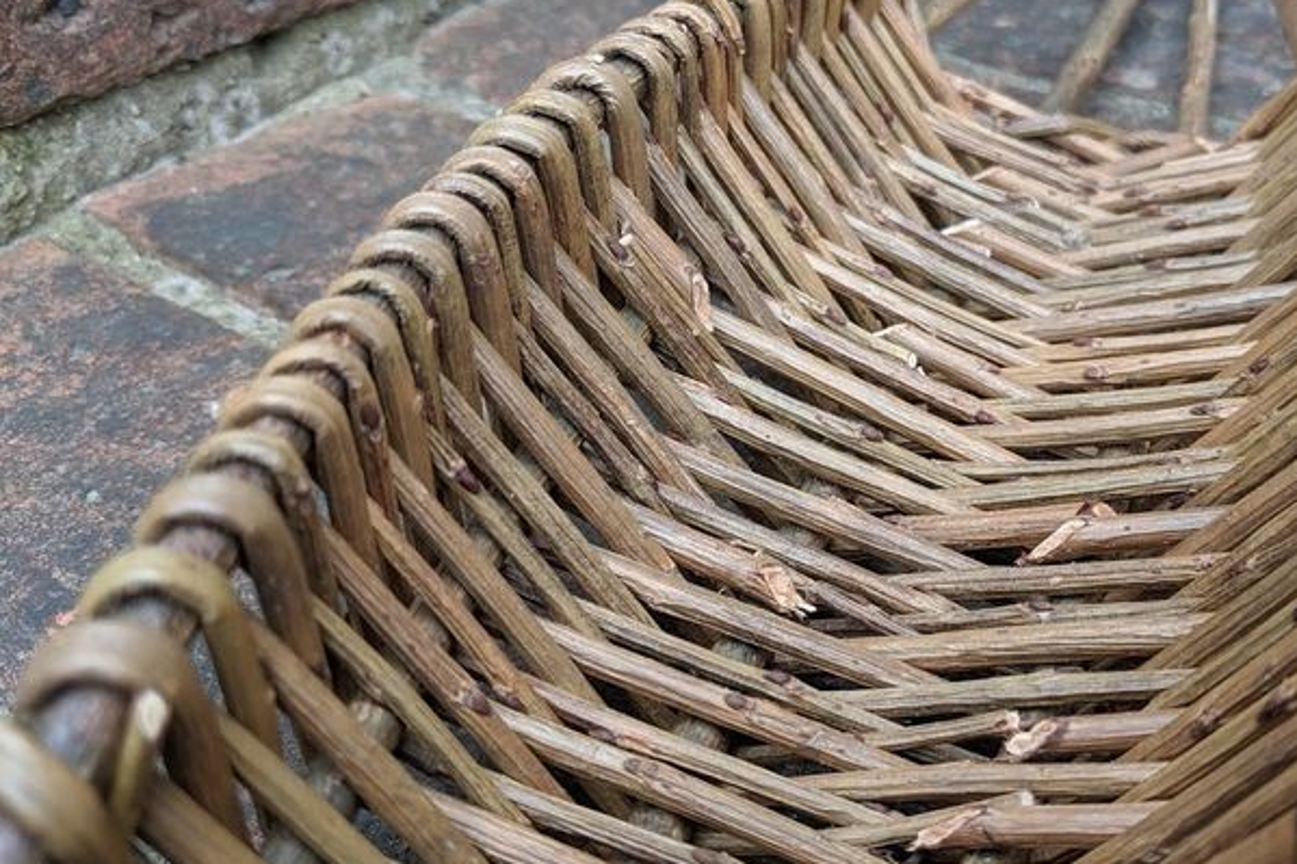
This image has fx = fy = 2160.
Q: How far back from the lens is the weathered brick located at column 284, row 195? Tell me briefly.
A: Maybe 58.9 centimetres.
